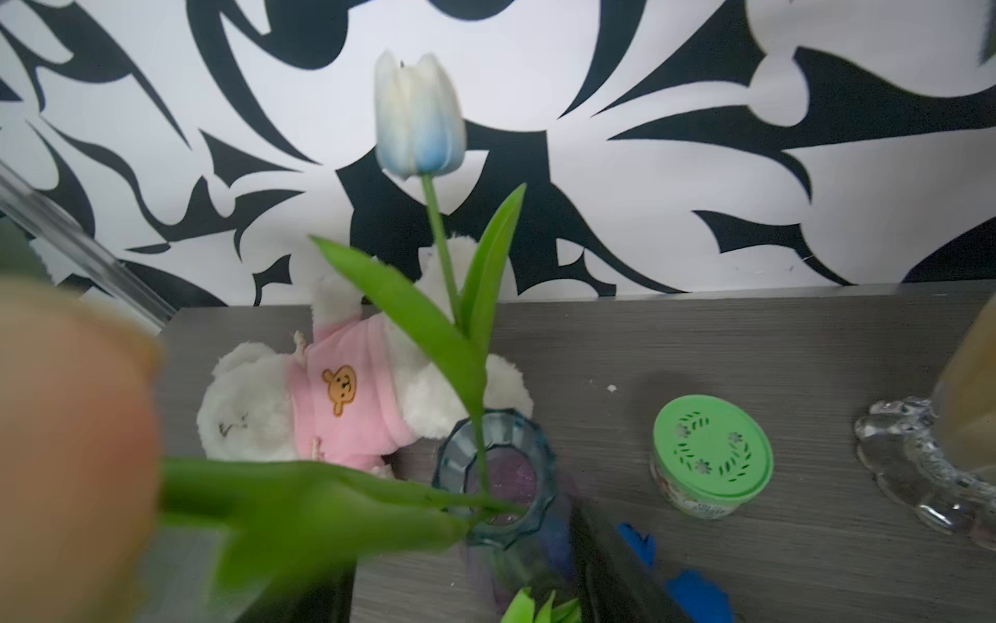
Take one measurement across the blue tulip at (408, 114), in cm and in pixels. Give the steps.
Physical size ~ 3.3 cm
Edge pixels: (375, 115), (461, 113)
Size in pixels = sqrt((461 - 375)**2 + (115 - 113)**2) = 86 px
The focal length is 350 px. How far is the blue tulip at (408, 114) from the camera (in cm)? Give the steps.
Distance = focal length * physical size / size in pixels = 350 * 3.3 / 86 = 13.4 cm
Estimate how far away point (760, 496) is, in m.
0.251
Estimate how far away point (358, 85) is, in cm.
31.4
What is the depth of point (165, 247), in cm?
51.4
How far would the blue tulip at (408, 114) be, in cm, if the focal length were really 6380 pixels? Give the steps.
Distance = focal length * physical size / size in pixels = 6380 * 3.3 / 86 = 244.8 cm
